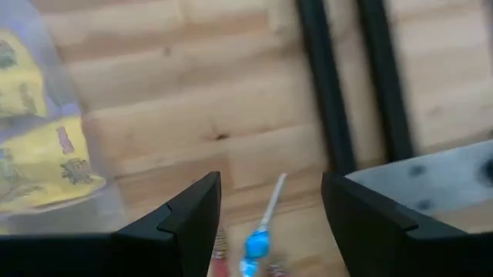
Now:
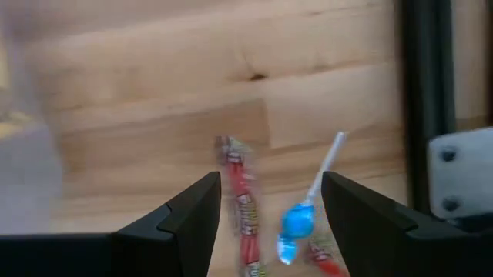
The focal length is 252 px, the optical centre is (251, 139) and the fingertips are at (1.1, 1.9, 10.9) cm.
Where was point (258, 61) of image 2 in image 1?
[222, 126]
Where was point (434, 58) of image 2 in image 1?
[339, 120]
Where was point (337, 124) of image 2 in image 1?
[280, 168]
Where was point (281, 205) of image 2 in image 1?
[243, 232]
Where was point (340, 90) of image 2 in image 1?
[280, 144]
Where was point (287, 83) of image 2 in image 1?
[243, 141]
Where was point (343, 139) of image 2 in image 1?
[284, 179]
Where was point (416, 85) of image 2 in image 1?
[329, 139]
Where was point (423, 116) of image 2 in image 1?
[337, 160]
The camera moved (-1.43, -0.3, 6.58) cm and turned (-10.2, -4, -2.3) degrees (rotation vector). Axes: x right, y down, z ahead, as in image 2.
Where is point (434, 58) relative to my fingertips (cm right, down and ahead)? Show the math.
Match in image 1: (339, 120)
Lens distortion: small
With the camera's turn undone = (339, 120) rotated by (10.2, 4, 2.3) degrees = (364, 77)
Shift in x = 364 - 434 = -70 px
Pixels from centre = 364 - 251 = 113 px
Depth = (focal length * move right - pixels from centre * move ahead) / shift = (252 * (-1.43) - 113 * 6.58) / (-70) = (-360.36 - 743.54) / (-70) = -1103.9 / (-70) = 15.8 cm
Right of the camera ~ 11.7 cm
Down from the camera ~ -5.1 cm
From the fingertips = (right, down, depth) - fingertips = (11.7, -5.1, 15.8) - (1.1, 1.9, 10.9) = (10.6, -7.0, 4.9) cm
Between the fingers? no
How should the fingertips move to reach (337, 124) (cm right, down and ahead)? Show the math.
Match in image 1: (280, 168)
Lens distortion: small
With the camera's turn undone = (280, 168) rotated by (10.2, 4, 2.3) degrees = (298, 125)
Shift in x = 298 - 337 = -39 px
Pixels from centre = 298 - 251 = 47 px
Depth = (focal length * move right - pixels from centre * move ahead) / shift = (252 * (-1.43) - 47 * 6.58) / (-39) = (-360.36 - 309.26) / (-39) = -669.62 / (-39) = 17.2 cm
Right of the camera = (x - centre x) * depth / focal length = (337 - 251) * 17.2 / 252 = 5.9 cm
Down from the camera = (y - centre y) * depth / focal length = (124 - 139) * 17.2 / 252 = -1.0 cm
From the fingertips = (right, down, depth) - fingertips = (5.9, -1.0, 17.2) - (1.1, 1.9, 10.9) = (4.8, -2.9, 6.3) cm
Between the fingers? no
